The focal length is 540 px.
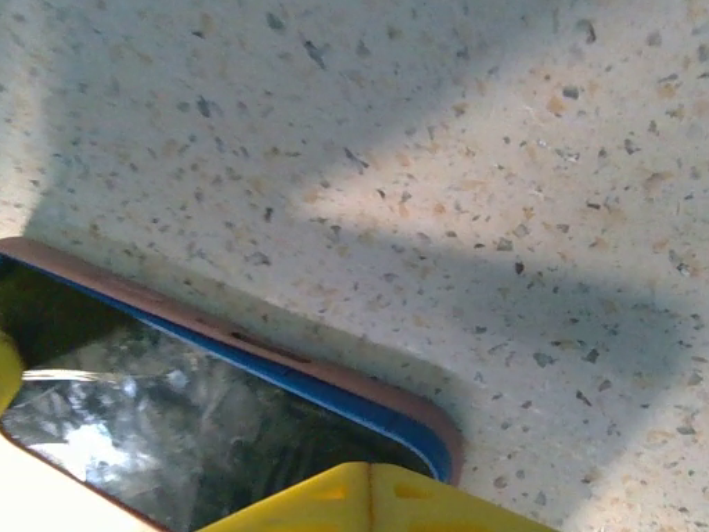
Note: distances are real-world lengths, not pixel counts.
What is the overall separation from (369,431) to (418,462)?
1.3cm

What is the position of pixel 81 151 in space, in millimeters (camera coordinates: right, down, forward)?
(-74, -31, 149)

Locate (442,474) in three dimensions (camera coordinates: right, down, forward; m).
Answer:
(0.019, 0.046, 0.118)

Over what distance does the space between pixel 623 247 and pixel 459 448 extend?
59 millimetres

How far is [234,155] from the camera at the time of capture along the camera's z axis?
13.2 cm

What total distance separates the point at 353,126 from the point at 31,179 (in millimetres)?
101

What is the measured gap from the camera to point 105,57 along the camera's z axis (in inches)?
5.43

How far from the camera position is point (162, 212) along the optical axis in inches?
5.67

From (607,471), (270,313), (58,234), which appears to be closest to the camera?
(607,471)

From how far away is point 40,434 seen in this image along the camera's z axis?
178 millimetres

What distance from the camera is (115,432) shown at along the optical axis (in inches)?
6.41

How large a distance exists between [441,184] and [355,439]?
0.06 m

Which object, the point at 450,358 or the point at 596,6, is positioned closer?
the point at 596,6

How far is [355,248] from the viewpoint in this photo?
12.6 centimetres

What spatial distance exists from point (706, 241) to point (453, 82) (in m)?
0.06

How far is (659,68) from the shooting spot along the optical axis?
0.314 feet

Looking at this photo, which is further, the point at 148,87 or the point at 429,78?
the point at 148,87

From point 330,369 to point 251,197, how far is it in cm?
4.6

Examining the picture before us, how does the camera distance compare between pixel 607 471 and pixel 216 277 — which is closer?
pixel 607 471

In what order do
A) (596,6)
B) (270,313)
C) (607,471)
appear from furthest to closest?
(270,313) > (607,471) > (596,6)

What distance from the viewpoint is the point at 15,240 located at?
16.3 cm

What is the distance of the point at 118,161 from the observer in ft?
0.47

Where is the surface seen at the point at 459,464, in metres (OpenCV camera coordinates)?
(0.025, 0.047, 0.126)
